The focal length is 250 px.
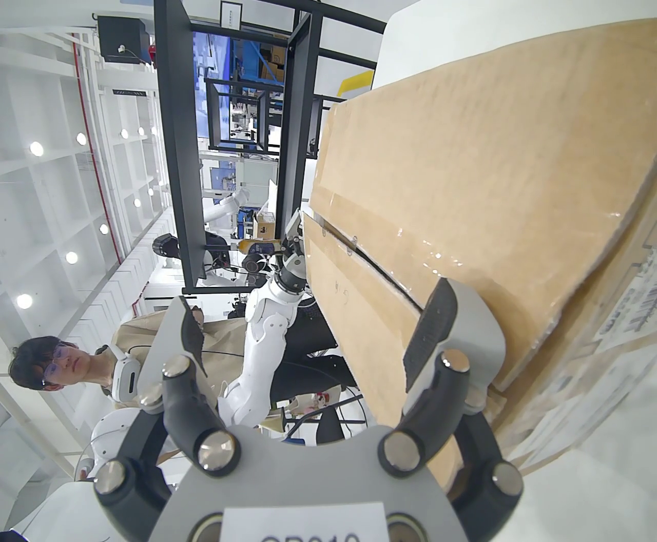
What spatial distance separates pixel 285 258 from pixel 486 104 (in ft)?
1.290

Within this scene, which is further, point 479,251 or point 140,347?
point 140,347

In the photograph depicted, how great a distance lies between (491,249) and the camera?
88 mm

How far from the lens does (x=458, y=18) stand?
288 millimetres

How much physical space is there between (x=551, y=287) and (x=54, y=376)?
1243 mm

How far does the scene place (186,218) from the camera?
0.710 metres

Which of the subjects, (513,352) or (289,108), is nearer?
(513,352)

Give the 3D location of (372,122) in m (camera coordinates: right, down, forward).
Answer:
(0.037, -0.104, 0.172)

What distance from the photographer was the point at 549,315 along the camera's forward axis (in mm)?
70

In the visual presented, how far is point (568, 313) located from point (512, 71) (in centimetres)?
8.5

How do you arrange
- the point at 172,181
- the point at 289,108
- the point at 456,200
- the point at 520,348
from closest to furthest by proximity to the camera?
the point at 520,348, the point at 456,200, the point at 172,181, the point at 289,108

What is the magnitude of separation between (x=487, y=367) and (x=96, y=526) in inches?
21.40

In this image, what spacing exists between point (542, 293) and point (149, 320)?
45.62 inches

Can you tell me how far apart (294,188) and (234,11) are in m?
3.451

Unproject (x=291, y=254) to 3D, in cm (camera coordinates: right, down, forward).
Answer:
(-5.3, -2.5, 45.1)

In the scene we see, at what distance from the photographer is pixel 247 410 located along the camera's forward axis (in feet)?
1.842

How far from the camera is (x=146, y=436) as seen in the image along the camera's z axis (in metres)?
0.067

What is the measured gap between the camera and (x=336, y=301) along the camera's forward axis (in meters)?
0.252

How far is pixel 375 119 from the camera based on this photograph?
169 millimetres

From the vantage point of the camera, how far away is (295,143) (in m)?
0.698

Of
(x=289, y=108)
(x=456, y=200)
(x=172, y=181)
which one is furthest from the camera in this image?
(x=289, y=108)

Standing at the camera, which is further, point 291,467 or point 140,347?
point 140,347

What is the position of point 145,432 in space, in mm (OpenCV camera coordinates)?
(-49, 46, 67)
